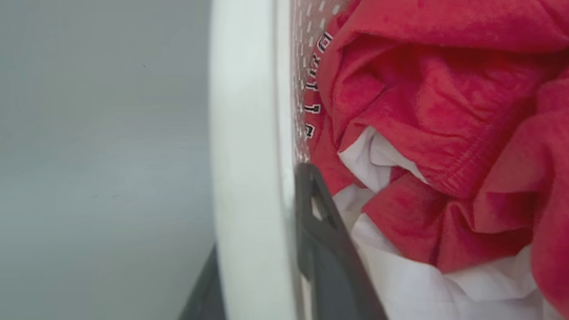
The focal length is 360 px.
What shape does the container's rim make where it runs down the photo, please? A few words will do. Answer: A long, gently curved band
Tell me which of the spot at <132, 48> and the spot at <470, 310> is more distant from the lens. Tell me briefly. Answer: Farther: the spot at <132, 48>
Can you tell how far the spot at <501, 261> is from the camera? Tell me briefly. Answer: 162 mm, roughly.
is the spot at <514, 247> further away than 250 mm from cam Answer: No
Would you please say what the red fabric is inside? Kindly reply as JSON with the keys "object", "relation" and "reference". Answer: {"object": "red fabric", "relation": "in", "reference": "white basket"}
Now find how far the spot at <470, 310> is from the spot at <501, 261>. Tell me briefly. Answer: That's roughly 26 mm.
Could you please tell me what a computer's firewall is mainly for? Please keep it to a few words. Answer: Blocking unwanted network traffic
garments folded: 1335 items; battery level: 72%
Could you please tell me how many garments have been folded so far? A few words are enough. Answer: 1335 items
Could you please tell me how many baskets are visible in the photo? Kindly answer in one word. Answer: One
